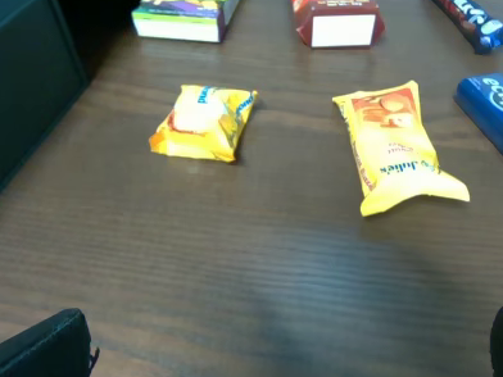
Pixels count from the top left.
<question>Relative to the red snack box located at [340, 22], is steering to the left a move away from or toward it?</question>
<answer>away from</answer>
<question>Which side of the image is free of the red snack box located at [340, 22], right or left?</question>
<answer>left</answer>
